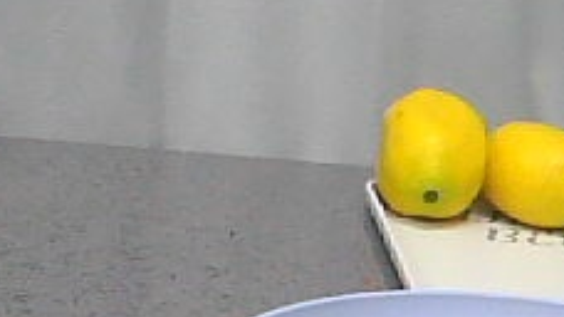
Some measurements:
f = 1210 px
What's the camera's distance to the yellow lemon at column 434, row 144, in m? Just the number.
0.643

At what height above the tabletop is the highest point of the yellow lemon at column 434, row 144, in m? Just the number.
0.061

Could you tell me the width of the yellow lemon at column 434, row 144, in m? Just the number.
0.056

